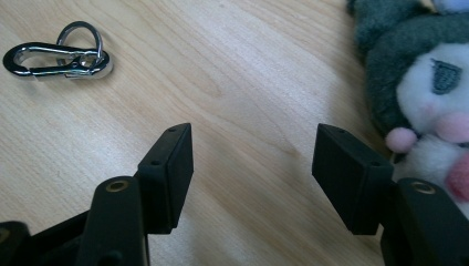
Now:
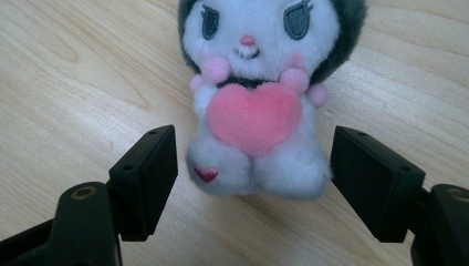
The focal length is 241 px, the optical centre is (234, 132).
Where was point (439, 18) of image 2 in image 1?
out of view
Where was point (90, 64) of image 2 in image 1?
[233, 101]
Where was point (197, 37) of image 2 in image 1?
[425, 90]
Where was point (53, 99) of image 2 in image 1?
hidden
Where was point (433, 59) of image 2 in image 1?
out of view
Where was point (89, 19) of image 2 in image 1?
[237, 56]
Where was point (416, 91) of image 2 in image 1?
out of view
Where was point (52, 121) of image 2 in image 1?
hidden
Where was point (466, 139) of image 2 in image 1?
out of view
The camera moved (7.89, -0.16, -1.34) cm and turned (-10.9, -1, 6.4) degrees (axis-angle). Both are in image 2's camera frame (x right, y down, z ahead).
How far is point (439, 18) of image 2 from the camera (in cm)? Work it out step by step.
Same point in image 1: out of view, so can't triangulate
Depth by eye ≈ 12.2 cm
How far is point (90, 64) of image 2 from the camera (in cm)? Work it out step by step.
Same point in image 1: (233, 101)
Lens distortion: small
Corrected for the turn = (233, 101) rotated by (10.9, 1, -6.4) degrees = (231, 53)
Parallax in x = 231 - 90 = 141 px
Pixels from centre = 231 - 234 = -3 px
Depth = (focal length × move right - pixels from centre × move ahead) / parallax = (241 × 7.89 - (-3) × (-1.34)) / 141 = (1901.49 - 4.02) / 141 = 1897.47 / 141 = 13.5 cm
